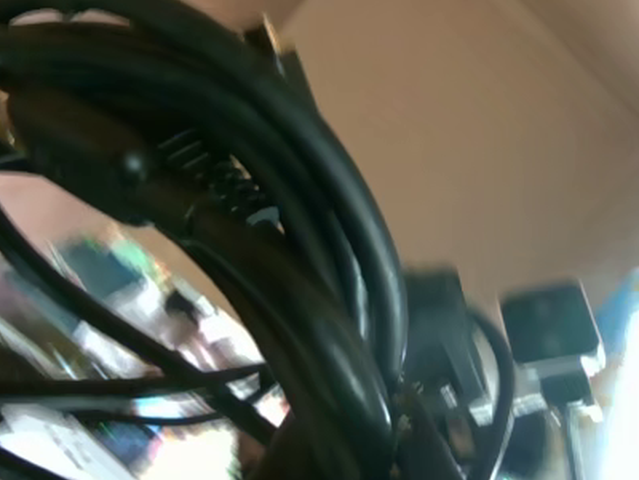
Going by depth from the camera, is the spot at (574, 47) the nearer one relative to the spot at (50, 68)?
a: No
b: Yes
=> a
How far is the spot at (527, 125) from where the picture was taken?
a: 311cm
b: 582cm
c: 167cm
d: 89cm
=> d
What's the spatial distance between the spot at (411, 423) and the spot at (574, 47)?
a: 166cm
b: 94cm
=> b
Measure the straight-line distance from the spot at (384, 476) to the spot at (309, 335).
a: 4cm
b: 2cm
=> b
